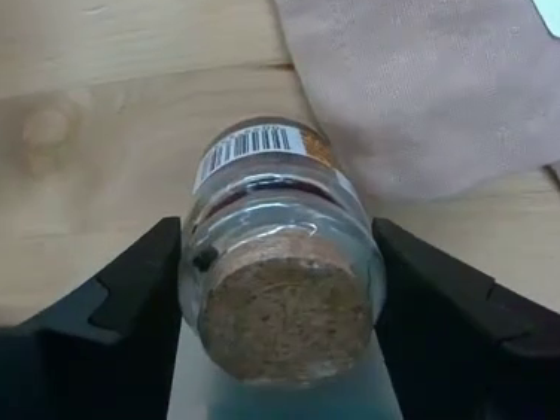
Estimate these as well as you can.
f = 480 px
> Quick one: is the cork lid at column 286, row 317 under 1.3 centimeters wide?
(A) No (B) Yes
(A) No
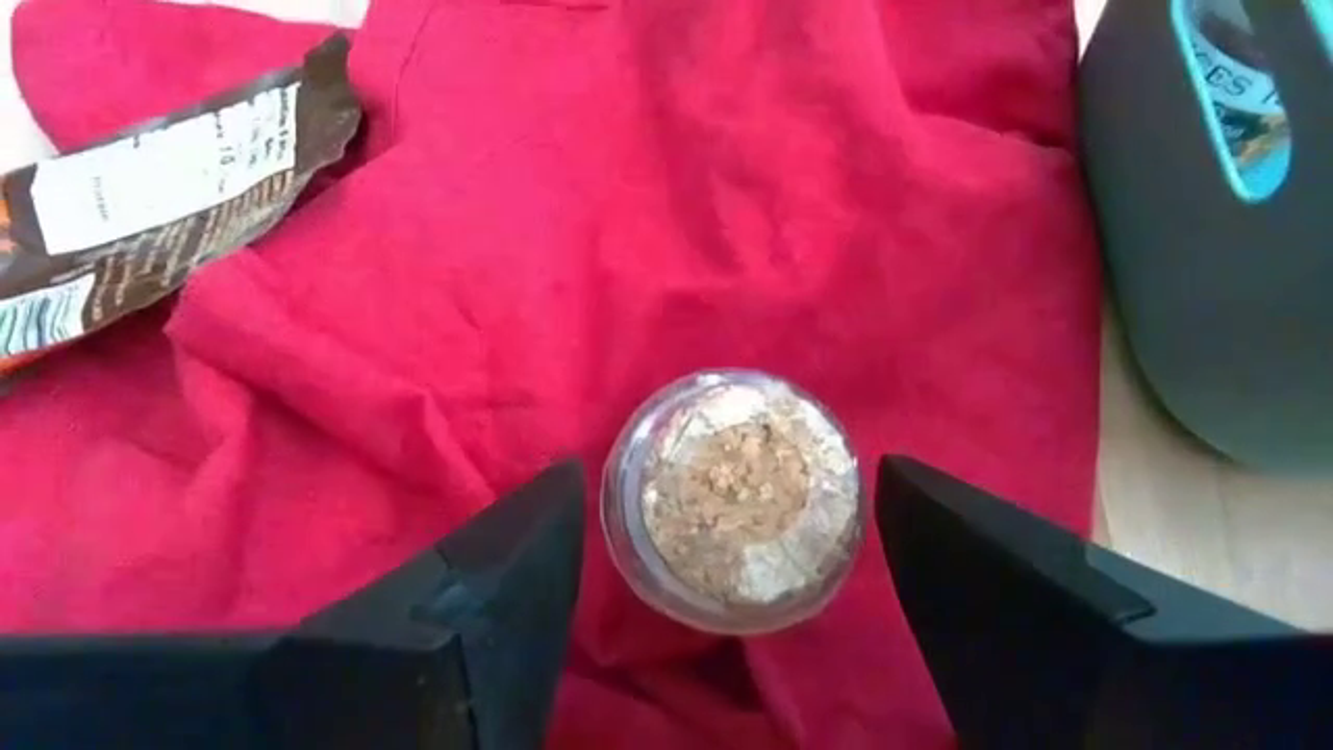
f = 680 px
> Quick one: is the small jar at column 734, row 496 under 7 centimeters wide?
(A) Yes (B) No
(A) Yes
